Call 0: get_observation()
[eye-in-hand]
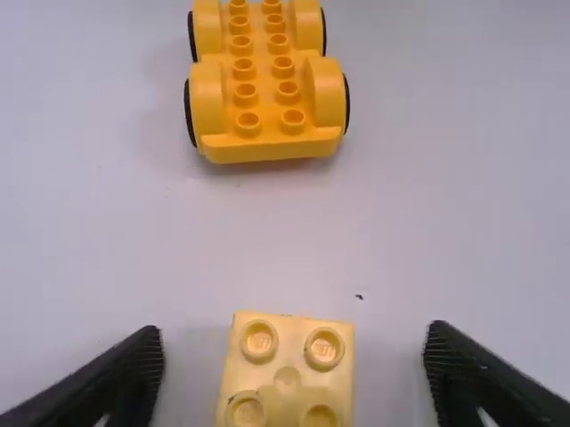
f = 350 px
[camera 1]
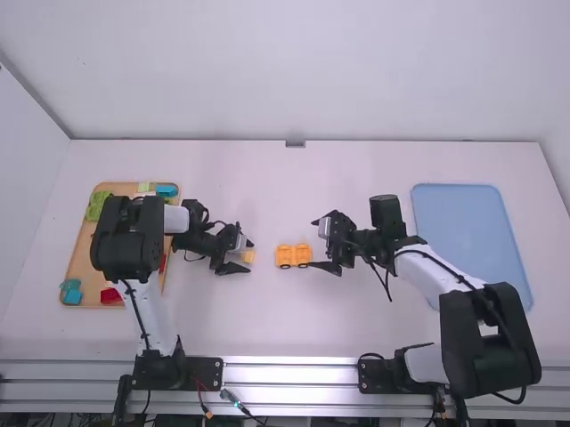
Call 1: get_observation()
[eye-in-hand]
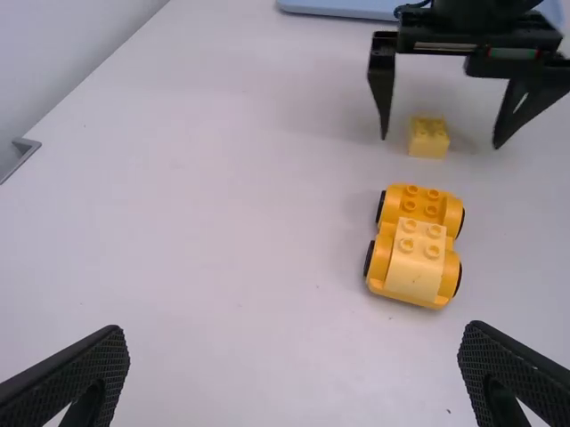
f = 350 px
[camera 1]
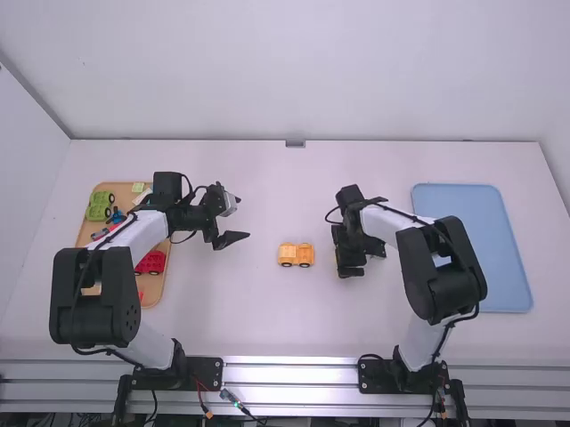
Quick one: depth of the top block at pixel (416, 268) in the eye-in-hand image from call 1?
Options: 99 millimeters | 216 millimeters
216 millimeters
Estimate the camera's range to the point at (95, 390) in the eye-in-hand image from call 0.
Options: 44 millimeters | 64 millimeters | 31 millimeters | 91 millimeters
64 millimeters
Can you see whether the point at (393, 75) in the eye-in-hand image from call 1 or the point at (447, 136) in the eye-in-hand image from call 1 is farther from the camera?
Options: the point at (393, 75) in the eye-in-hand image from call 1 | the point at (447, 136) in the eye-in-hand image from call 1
the point at (447, 136) in the eye-in-hand image from call 1
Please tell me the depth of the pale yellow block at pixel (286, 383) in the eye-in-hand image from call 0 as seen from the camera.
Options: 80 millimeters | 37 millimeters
80 millimeters
